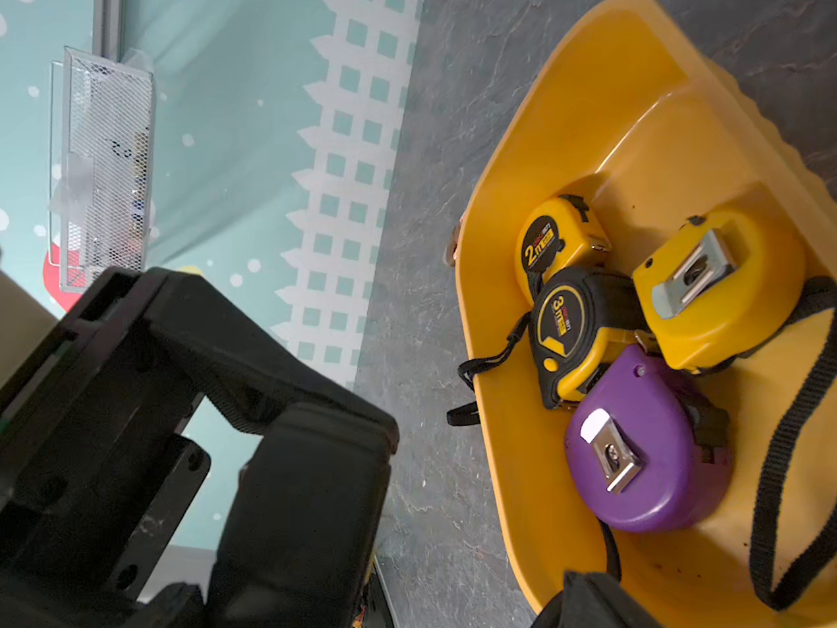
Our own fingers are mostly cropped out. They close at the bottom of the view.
(1) Along the tool's pointing axis, how far past the tip is the black tape measure near 586,314 in cm?
Solution: 15.4 cm.
(2) Side of the black tape measure near 586,314 with respect to the end effector: left or right?
Solution: Right.
